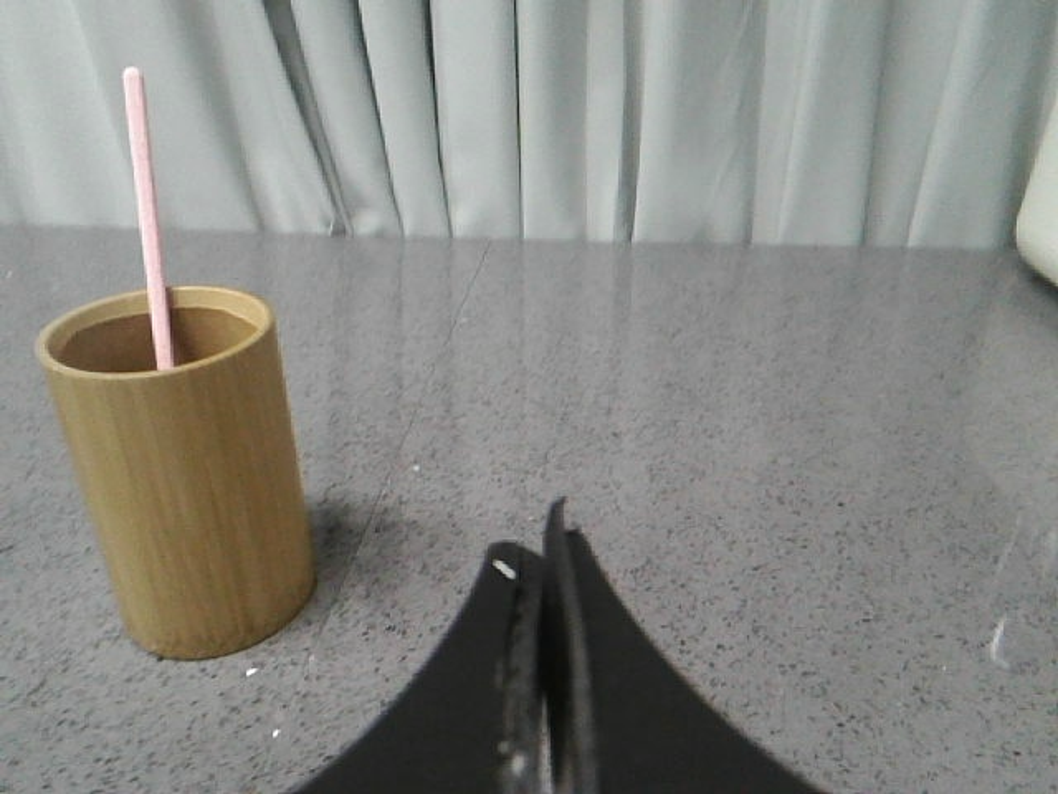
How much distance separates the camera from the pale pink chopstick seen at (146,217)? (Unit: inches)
13.0

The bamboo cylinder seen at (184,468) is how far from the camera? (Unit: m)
0.288

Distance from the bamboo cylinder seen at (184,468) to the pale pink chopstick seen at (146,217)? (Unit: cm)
11.0

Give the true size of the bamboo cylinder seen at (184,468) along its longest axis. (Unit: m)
0.149

